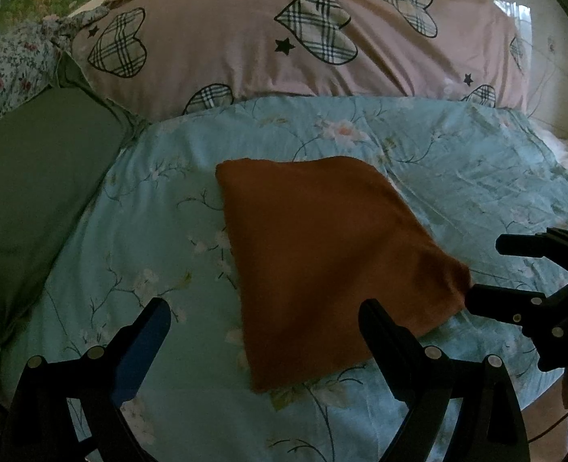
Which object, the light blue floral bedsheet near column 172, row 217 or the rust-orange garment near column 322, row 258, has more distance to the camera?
the light blue floral bedsheet
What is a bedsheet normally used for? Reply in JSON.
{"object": "bedsheet", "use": "covering a mattress"}
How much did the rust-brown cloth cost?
I can't tell its price from the photo.
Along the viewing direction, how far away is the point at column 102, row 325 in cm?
22.8 centimetres
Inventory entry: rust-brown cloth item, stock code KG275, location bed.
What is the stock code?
KG275
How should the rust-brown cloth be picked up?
Pinch it gently by an edge and lift slowly so you don't grab the sheet underneath.
